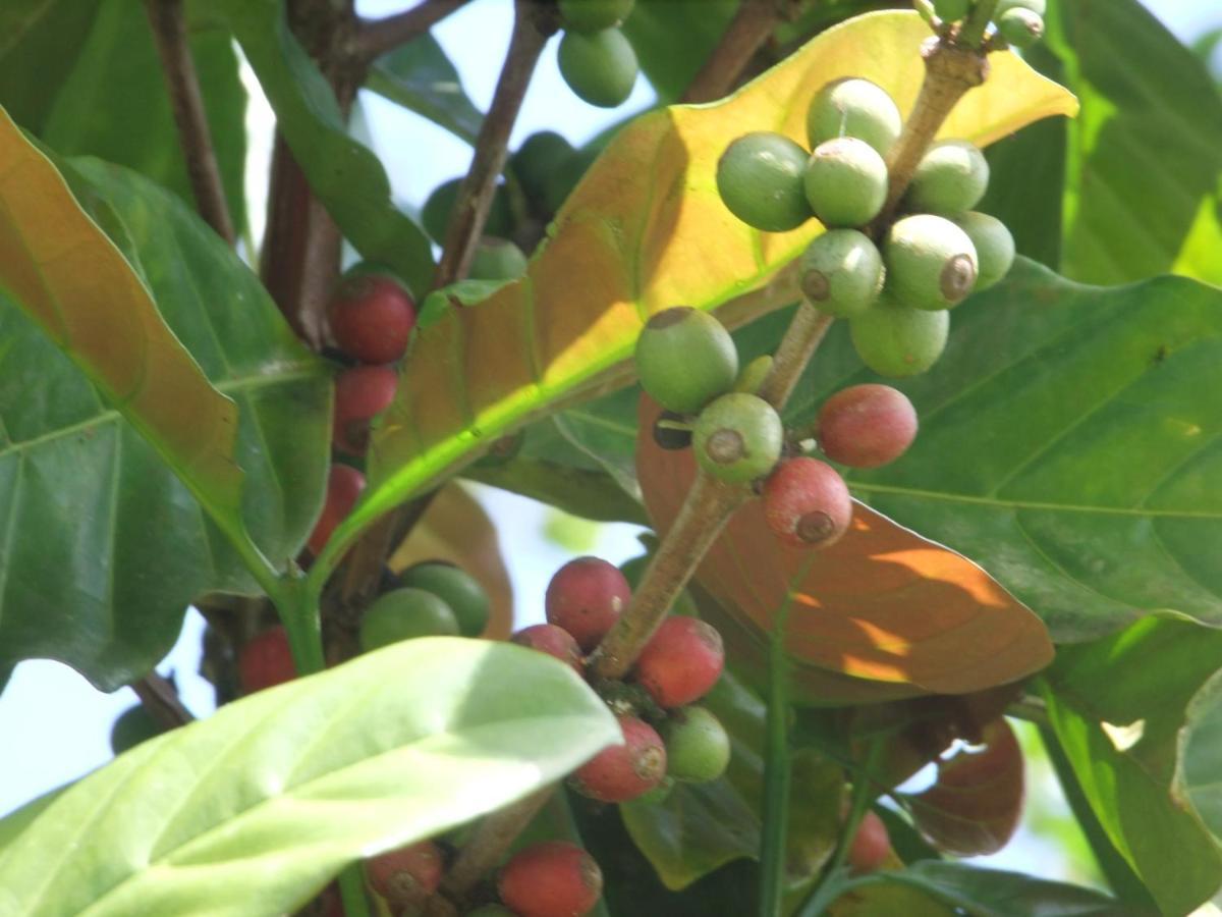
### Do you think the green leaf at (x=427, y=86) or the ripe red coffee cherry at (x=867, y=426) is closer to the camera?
ripe red coffee cherry

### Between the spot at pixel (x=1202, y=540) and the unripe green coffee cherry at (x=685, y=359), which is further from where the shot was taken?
spot at pixel (x=1202, y=540)

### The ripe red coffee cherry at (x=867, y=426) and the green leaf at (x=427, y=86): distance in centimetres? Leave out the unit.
25.0

